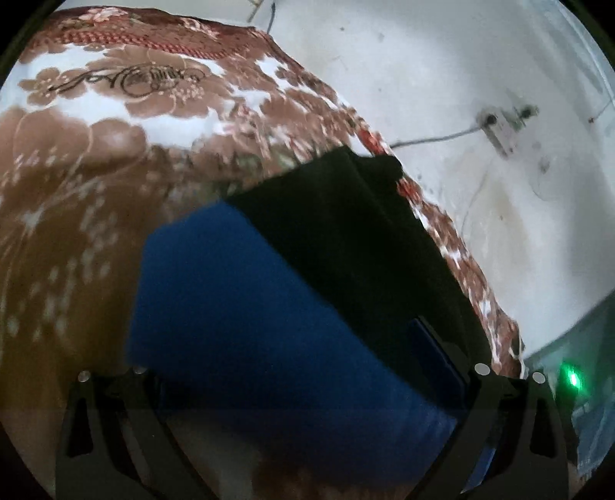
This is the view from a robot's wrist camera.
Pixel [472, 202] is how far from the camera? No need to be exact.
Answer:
27 inches
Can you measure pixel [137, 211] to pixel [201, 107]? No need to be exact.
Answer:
6 inches
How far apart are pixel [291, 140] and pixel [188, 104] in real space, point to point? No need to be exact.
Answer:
6 inches
